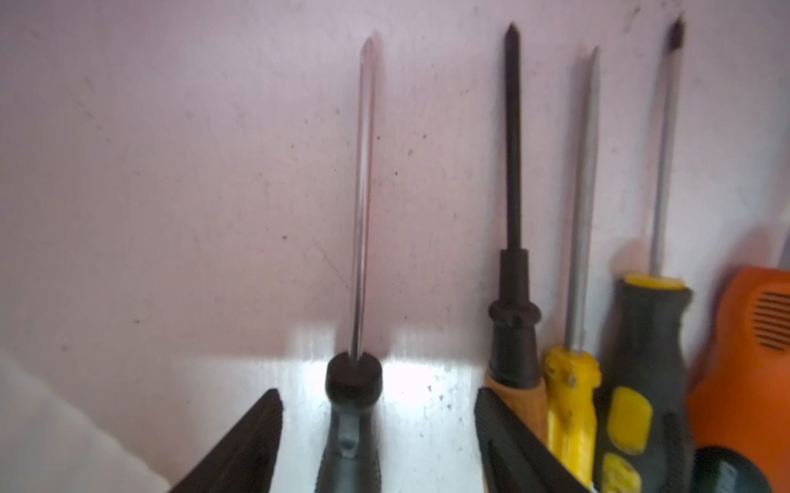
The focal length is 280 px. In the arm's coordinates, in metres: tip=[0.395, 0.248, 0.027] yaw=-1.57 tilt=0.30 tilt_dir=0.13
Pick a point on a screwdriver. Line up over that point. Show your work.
Screwdriver: at (353, 378)
Spot straight below the gripper: (389, 378)
Error right in the picture: about -0.011 m
Error up in the picture: about 0.011 m
Picture right, in the arm's axes = (cos(yaw), sin(yaw)) = (cos(-1.57), sin(-1.57)) = (0.001, -1.000)
Picture up, in the arm's axes = (-sin(yaw), cos(yaw)) = (1.000, 0.001)
Move = error right * picture right + error up * picture up = -0.011 * (0.001, -1.000) + 0.011 * (1.000, 0.001) = (0.011, 0.011) m
Goal = tip + move = (0.395, 0.248) + (0.011, 0.011) = (0.406, 0.259) m
Length of the move = sqrt(0.011^2 + 0.011^2) = 0.016 m
Already lined up (within 0.02 m)? 0.016 < 0.02, so yes
